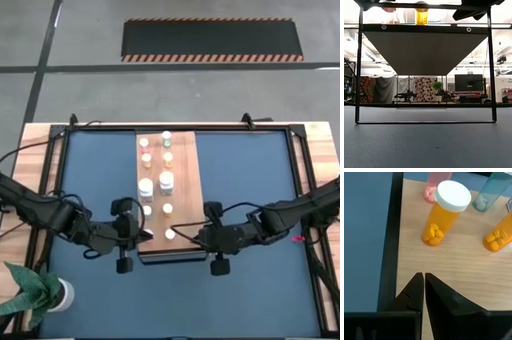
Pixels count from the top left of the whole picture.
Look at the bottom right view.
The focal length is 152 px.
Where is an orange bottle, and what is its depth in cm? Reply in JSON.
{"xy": [444, 214], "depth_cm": 12.1}
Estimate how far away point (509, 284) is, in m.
0.157
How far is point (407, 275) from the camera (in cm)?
14.2
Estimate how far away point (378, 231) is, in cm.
32.9
